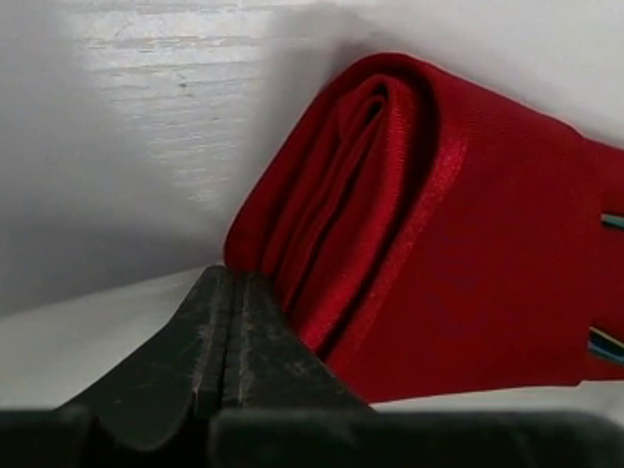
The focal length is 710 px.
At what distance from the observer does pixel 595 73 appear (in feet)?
0.622

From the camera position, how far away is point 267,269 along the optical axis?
15.0 cm

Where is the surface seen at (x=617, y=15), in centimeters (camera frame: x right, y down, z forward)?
(7.7, -5.5, 18.0)

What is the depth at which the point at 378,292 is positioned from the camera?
0.469 ft

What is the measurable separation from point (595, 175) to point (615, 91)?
3.0cm

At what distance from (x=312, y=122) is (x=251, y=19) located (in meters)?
0.027

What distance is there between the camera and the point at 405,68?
0.135 m

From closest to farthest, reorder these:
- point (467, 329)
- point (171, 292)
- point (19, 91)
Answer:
point (19, 91), point (171, 292), point (467, 329)

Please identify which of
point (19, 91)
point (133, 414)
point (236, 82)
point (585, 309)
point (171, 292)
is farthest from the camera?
point (585, 309)

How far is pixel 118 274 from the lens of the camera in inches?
5.70

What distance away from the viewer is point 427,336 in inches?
7.20

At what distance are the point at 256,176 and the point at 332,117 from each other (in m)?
0.021

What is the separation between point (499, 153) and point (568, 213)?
0.135ft

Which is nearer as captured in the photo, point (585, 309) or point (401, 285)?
point (401, 285)

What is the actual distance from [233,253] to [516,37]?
0.082 m

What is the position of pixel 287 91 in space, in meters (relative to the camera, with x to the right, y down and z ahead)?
(-0.005, -0.028, 0.140)

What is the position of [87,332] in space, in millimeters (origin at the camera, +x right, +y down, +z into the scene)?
(-48, 21, 149)

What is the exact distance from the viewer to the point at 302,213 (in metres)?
0.146

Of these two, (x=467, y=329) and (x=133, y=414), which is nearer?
(x=133, y=414)

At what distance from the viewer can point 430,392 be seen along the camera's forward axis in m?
0.201

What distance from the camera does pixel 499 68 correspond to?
0.169 meters

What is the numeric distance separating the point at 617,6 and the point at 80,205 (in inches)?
5.45

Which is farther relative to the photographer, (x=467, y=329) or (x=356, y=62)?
(x=467, y=329)
